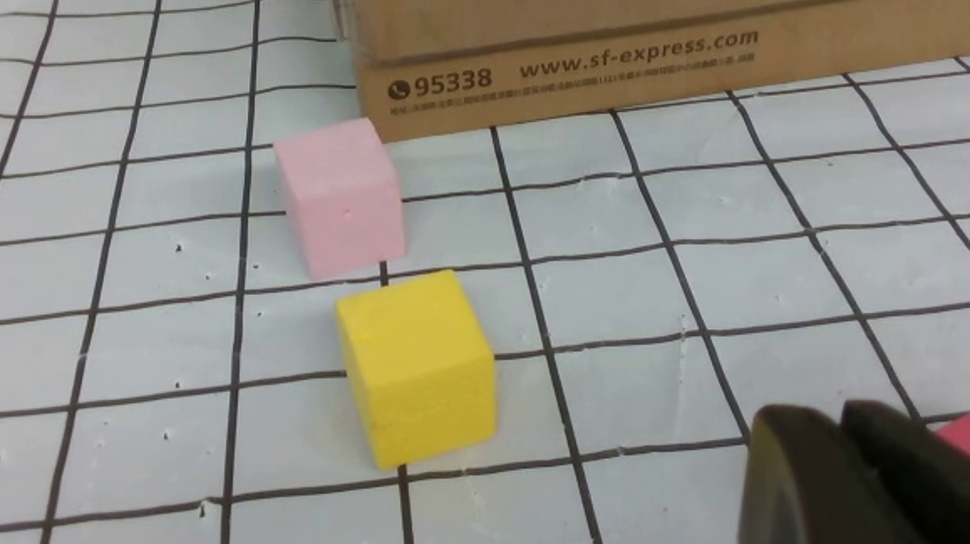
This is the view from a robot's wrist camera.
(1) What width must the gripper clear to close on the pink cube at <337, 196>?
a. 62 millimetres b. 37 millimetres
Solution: b
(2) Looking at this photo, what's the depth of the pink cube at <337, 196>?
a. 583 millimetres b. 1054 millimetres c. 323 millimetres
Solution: c
